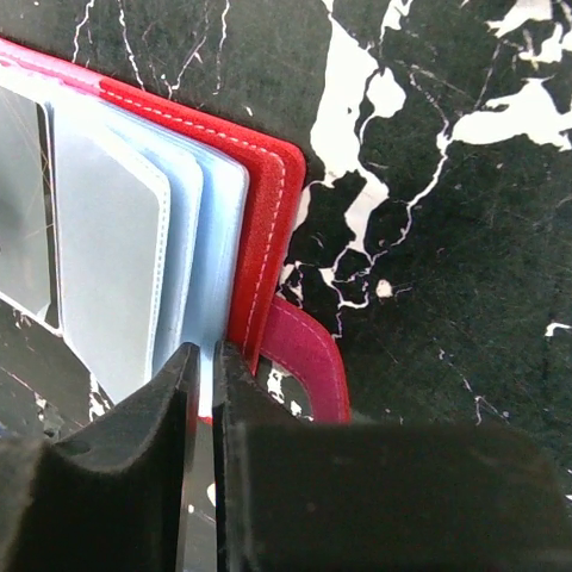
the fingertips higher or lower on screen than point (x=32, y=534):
Higher.
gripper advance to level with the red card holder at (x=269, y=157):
16 mm.
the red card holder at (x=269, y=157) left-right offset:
17 mm to the right.
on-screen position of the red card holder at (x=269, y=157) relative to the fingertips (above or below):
Above.
